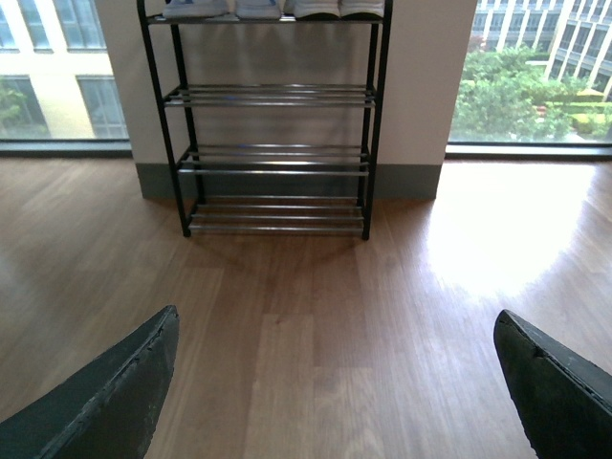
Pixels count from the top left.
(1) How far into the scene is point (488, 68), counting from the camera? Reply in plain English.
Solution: It's about 131.8 cm away.
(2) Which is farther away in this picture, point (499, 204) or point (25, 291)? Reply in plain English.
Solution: The farther one is point (499, 204).
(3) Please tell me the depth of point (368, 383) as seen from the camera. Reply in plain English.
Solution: Looks like 66.2 cm.
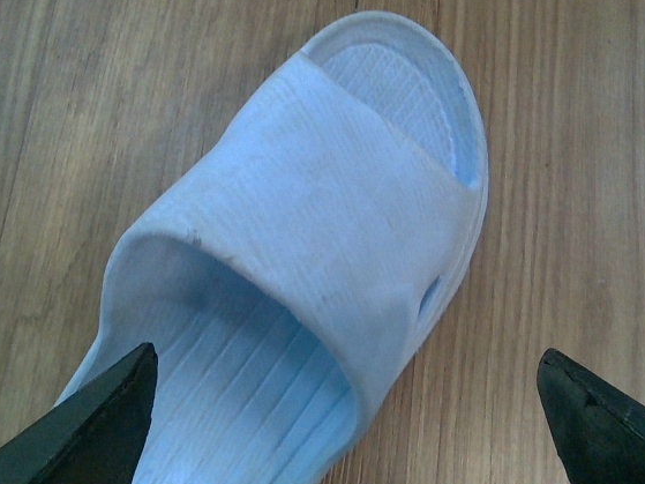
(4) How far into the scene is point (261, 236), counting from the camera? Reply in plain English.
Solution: It's about 11.5 cm away.
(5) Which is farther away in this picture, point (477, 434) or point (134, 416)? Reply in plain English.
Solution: The farther one is point (477, 434).
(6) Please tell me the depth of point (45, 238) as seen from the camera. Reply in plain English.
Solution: Looks like 16.1 cm.
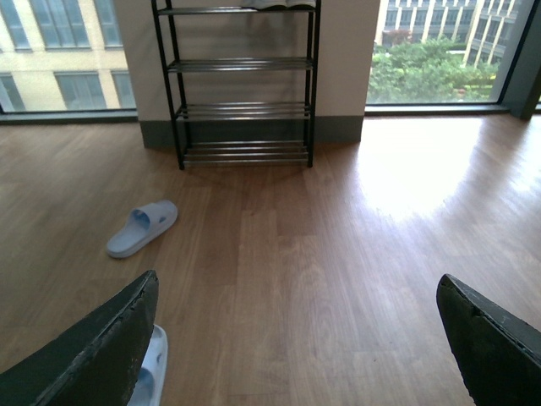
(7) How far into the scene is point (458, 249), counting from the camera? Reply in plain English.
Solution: It's about 87.1 cm away.
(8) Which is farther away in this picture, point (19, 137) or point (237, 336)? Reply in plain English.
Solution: The farther one is point (19, 137).
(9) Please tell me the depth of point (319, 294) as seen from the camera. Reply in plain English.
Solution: Looks like 75.3 cm.
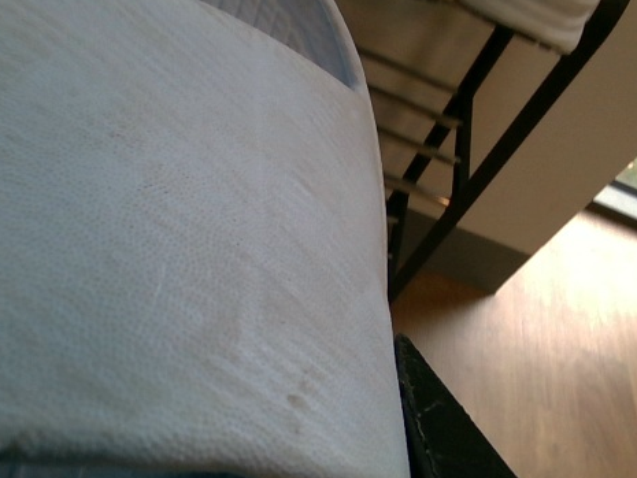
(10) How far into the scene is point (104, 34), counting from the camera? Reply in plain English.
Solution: It's about 6.9 cm away.
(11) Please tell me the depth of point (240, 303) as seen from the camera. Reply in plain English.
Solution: Looks like 6.1 cm.
